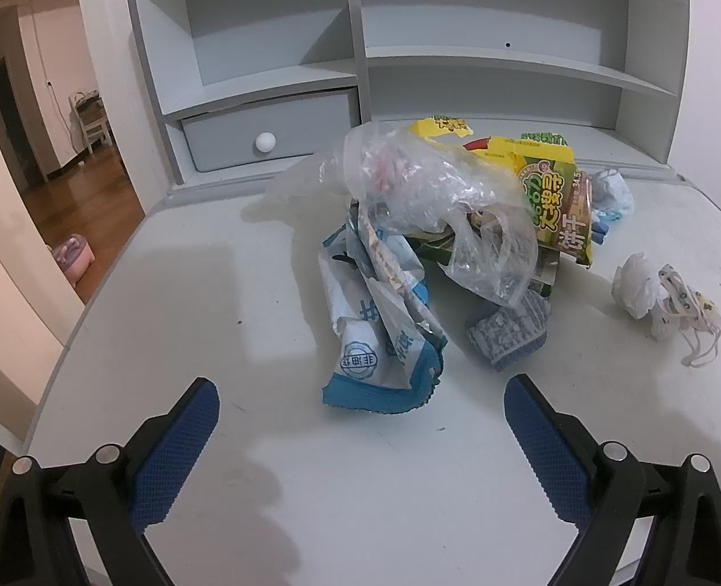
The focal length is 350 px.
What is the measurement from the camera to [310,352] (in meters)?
0.212

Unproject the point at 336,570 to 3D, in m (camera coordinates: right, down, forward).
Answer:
(-0.010, 0.126, 0.123)

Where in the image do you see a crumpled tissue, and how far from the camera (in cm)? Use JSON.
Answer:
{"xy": [634, 284], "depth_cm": 18.0}

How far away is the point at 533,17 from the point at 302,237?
19.55 inches

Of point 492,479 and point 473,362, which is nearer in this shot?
point 492,479

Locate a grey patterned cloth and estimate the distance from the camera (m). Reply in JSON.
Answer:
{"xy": [508, 330], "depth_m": 0.176}

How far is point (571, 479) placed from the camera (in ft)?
0.208

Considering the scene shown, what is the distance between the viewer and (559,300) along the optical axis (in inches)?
8.73

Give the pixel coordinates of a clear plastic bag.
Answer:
(426,189)

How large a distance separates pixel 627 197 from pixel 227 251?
1.248ft

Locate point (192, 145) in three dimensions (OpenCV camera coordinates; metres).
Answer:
(-0.220, -0.192, 0.396)

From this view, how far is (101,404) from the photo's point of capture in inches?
7.42

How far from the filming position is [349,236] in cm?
20.4

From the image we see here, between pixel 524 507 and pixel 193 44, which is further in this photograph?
pixel 193 44

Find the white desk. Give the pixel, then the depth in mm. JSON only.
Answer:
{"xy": [254, 482], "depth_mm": 156}

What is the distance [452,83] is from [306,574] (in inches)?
23.17

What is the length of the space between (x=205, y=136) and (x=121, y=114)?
0.862ft

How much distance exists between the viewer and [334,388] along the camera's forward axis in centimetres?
17.8

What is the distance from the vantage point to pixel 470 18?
0.384 meters

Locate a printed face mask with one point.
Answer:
(687,312)

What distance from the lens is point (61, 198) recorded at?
7.827ft

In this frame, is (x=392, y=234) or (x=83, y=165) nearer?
(x=392, y=234)
